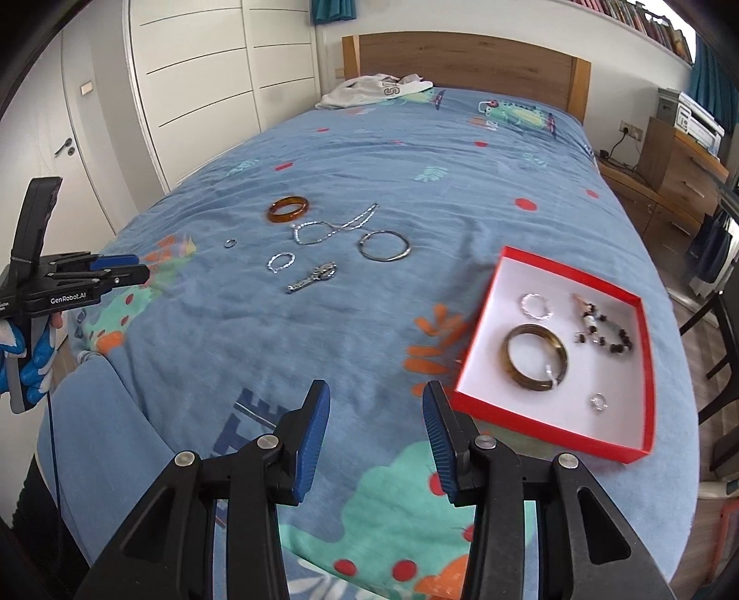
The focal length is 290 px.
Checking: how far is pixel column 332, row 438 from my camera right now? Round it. roughly 0.22 m
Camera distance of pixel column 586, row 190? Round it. roughly 0.55 m
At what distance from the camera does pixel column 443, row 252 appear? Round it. roughly 0.36 m
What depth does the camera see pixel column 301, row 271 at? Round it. roughly 0.36 m
